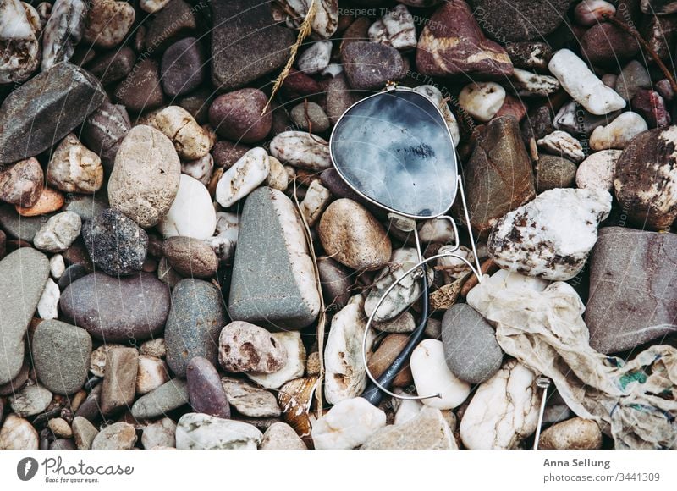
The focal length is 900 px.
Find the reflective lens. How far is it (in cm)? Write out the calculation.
Location: (398, 153)
Opposite edges: (350, 107), (450, 206)
Size in pixels = √((450 - 350)² + (206 - 107)²) = 141 px
Real size ≈ 6.1 cm
Distance = focal length × real size / size in pixels = 900 × 6.1 / 141 = 38.9 cm
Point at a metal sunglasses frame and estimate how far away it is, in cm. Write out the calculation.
Location: (413, 229)
Opposite edges: (408, 87), (415, 399)
Size in pixels = √((415 - 408)² + (399 - 87)²) = 312 px
Real size ≈ 13.4 cm
Distance = focal length × real size / size in pixels = 900 × 13.4 / 312 = 38.7 cm
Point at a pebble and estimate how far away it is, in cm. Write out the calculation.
Location: (272, 265)
Opposite edges: (264, 187), (279, 326)
Size in pixels = √((279 - 264)² + (326 - 187)²) = 140 px
Real size ≈ 6.0 cm
Distance = focal length × real size / size in pixels = 900 × 6.0 / 140 = 38.6 cm
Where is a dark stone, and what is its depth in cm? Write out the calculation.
Location: (498, 174)
Opposite edges: (485, 236), (509, 116)
Size in pixels = √((509 - 485)² + (236 - 116)²) = 122 px
Real size ≈ 5.2 cm
Distance = focal length × real size / size in pixels = 900 × 5.2 / 122 = 38.4 cm
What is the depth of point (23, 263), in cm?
38.4
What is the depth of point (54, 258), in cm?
38.6
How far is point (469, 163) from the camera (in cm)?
39.5
